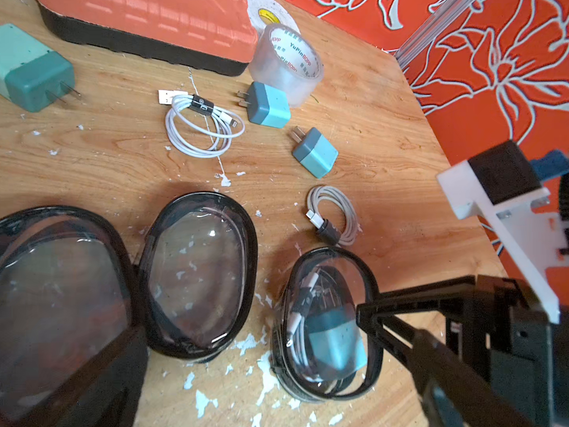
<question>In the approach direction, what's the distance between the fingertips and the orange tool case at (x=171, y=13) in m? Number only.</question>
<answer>0.212</answer>
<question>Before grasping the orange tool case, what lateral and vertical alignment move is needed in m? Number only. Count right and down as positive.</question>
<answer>[-0.097, -0.116]</answer>
